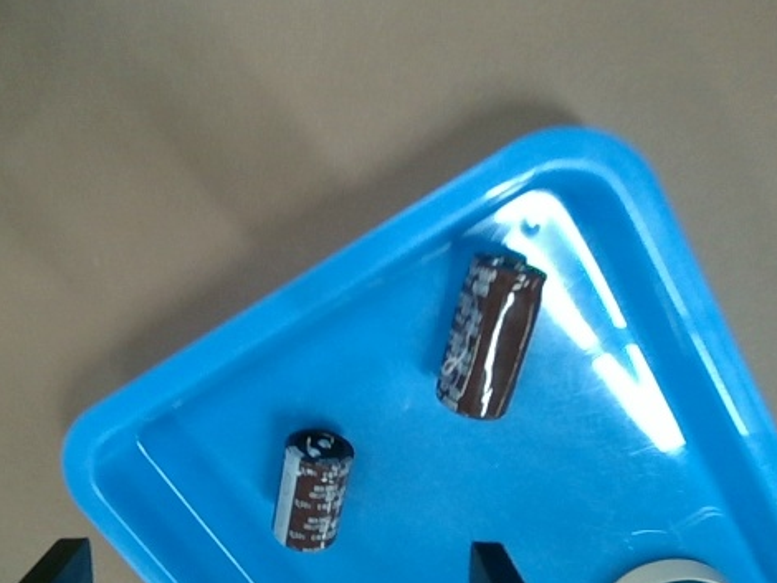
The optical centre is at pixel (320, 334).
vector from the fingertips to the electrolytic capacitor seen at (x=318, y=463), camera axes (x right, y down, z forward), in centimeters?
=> 0.9, -0.9, 10.0
